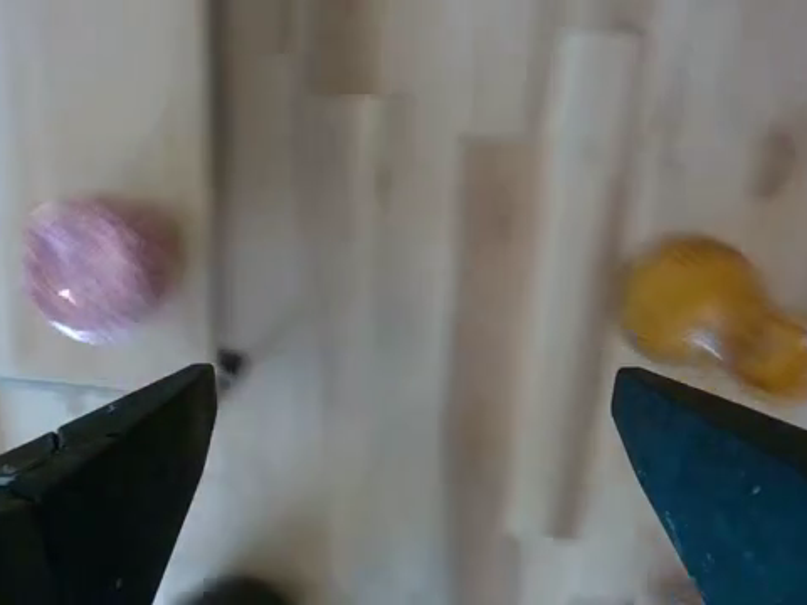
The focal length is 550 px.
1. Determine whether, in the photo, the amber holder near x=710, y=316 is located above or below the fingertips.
In the photo, the amber holder near x=710, y=316 is above the fingertips.
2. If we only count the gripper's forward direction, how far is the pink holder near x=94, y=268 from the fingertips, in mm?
That'd be 121 mm.
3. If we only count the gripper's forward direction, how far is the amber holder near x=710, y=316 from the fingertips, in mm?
That'd be 126 mm.
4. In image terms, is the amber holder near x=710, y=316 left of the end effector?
No.
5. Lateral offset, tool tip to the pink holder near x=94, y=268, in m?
0.125 m to the left, approximately.
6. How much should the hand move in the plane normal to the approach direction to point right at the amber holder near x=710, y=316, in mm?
It's 139 mm to the right and 30 mm down.
